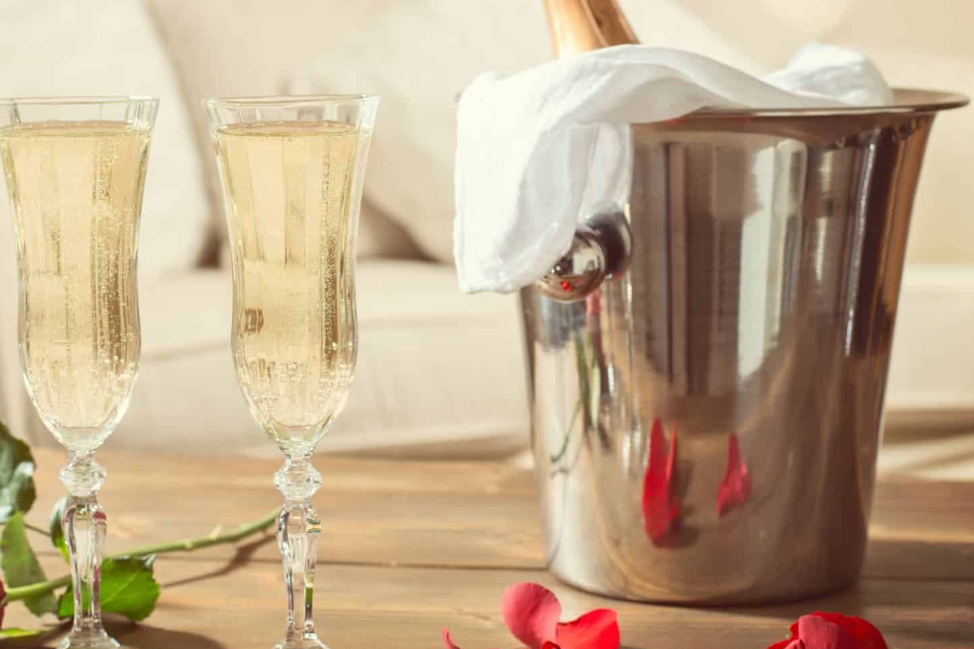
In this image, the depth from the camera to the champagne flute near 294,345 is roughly 83.7cm.
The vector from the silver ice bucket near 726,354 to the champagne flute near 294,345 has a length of 19.4cm.
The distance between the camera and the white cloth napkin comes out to 89.2cm.
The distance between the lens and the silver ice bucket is 92.3cm.
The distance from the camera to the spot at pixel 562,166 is 88.6cm.
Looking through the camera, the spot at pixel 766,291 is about 91.9cm away.
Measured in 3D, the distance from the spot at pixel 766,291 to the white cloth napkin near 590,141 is 9.9cm.
